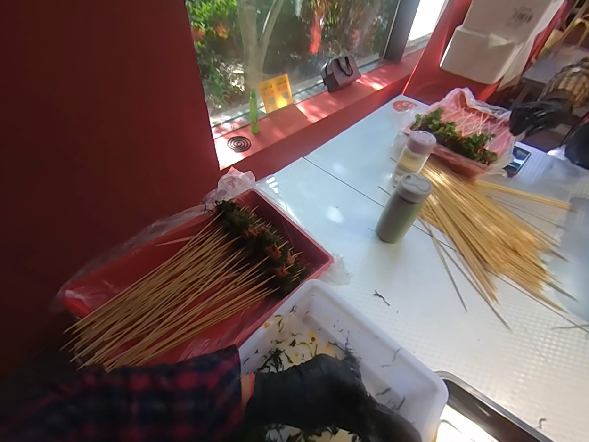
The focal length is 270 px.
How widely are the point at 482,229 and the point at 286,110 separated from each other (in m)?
1.123

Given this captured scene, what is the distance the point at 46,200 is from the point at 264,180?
0.390m

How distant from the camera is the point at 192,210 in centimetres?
54.6

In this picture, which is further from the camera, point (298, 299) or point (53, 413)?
point (298, 299)

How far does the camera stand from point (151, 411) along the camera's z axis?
10.15 inches

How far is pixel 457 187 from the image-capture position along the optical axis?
0.716 metres

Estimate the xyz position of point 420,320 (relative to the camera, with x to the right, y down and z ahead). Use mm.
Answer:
(238, 188, 501)

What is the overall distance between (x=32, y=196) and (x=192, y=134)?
0.416 m

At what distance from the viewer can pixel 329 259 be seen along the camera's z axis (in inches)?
19.64

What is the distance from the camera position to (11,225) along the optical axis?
377 mm

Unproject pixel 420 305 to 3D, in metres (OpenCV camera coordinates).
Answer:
(0.246, 0.165, 0.519)

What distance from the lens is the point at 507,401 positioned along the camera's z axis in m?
0.422

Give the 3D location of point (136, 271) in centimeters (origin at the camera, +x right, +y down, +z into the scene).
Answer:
(-28.8, 9.1, 48.4)

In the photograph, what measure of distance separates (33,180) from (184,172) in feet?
1.396

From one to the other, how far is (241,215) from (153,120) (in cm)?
27.9

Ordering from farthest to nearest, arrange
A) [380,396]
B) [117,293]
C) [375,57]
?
[375,57], [117,293], [380,396]

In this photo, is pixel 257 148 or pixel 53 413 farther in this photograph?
pixel 257 148

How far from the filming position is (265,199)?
0.589m

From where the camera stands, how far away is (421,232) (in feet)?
2.054

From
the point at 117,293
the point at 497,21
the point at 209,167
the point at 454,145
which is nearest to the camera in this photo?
the point at 117,293

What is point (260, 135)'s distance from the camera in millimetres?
1281

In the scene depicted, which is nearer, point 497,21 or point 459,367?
point 459,367

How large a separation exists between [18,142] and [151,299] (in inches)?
11.23
